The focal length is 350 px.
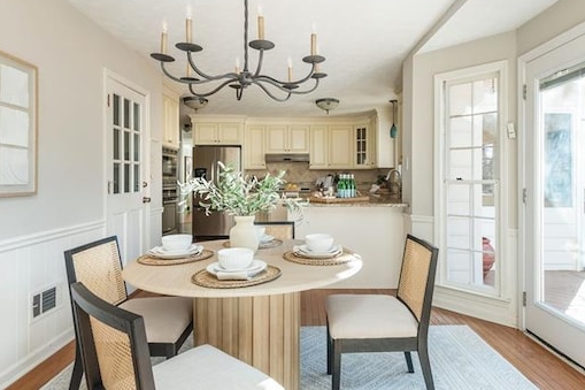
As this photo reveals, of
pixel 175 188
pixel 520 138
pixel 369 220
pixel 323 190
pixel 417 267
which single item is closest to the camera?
pixel 417 267

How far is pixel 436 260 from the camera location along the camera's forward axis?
158 centimetres

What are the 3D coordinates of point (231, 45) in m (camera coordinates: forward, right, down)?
(3.09, -0.54, -1.33)

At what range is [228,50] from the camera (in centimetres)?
320

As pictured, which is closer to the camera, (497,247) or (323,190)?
(497,247)

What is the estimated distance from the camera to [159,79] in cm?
396

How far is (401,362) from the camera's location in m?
2.16

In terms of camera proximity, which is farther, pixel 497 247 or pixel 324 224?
pixel 324 224

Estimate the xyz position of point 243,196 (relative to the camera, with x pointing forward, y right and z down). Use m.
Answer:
(1.72, -0.24, 0.00)

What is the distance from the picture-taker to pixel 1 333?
2021 mm

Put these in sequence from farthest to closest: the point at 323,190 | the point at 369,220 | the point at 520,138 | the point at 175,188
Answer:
the point at 323,190 → the point at 175,188 → the point at 369,220 → the point at 520,138

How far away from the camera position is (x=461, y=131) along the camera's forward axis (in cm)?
291

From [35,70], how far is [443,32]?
9.07 ft

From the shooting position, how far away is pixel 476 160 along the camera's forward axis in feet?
9.31

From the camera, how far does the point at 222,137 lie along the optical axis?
621 cm

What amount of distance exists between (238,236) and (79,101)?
1731 mm

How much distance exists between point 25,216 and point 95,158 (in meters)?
0.78

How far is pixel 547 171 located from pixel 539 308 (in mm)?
944

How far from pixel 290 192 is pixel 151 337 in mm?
4682

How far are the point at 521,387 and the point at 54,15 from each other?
3.55m

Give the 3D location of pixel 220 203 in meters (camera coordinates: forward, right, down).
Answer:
(1.70, -0.34, 0.04)

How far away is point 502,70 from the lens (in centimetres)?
260

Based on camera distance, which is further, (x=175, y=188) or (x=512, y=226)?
(x=175, y=188)
